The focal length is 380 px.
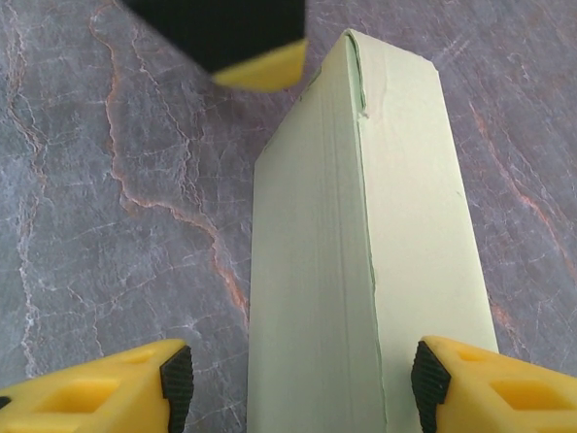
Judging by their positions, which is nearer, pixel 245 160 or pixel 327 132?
pixel 327 132

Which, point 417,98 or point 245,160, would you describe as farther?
point 245,160

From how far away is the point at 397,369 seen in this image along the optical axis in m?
0.098

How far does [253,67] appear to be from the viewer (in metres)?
0.135

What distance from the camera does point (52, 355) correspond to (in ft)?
0.493

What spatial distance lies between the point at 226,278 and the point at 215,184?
51mm

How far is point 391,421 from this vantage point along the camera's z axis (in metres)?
0.092

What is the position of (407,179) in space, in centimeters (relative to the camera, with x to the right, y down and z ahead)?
(3.9, -1.2, 12.4)

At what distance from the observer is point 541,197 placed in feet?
1.029

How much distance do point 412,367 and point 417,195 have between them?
5.3 centimetres

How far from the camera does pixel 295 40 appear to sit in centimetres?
12.7

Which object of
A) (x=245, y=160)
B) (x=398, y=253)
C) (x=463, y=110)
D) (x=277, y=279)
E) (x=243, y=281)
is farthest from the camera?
(x=463, y=110)

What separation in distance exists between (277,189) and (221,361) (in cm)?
8.2

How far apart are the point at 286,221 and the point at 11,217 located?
0.116m

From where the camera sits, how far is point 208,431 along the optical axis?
0.160 metres

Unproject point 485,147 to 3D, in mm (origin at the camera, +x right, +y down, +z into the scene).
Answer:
(164, -58, 310)

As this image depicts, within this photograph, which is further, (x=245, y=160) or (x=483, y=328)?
(x=245, y=160)

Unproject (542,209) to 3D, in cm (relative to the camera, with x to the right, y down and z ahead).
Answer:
(21.3, -0.6, 30.8)

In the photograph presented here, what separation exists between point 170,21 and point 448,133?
0.104m

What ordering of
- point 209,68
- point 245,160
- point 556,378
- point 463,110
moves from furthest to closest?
point 463,110, point 245,160, point 209,68, point 556,378

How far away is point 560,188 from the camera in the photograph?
331 mm

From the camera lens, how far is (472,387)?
0.213 ft

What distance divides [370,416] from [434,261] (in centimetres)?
4.9
